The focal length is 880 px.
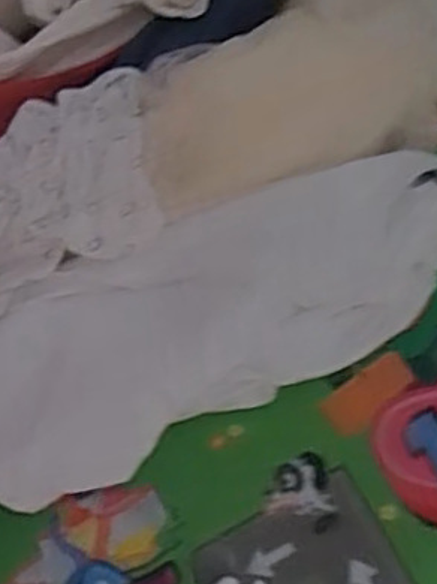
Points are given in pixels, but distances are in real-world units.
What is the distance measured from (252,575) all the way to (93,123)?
355 millimetres

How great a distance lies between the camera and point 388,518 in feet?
2.207

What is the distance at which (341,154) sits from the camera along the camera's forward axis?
72.3 centimetres

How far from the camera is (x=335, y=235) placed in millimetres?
720

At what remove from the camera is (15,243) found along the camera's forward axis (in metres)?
0.680

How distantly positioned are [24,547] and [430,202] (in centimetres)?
41.5

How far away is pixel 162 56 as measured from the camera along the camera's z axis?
2.315 feet

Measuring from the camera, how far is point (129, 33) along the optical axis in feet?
2.424

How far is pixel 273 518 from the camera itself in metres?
0.674

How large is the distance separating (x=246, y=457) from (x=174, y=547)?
0.267ft

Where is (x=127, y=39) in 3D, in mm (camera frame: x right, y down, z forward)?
(-79, -219, 742)

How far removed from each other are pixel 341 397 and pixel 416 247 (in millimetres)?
138

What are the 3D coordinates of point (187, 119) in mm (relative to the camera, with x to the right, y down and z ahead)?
(-24, -137, 684)

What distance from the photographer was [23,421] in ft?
2.181

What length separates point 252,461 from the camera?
0.686 m

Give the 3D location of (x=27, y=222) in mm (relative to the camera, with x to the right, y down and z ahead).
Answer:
(-146, -54, 671)

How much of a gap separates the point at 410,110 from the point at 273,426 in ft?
0.929

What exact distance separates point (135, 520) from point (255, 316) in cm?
17.4
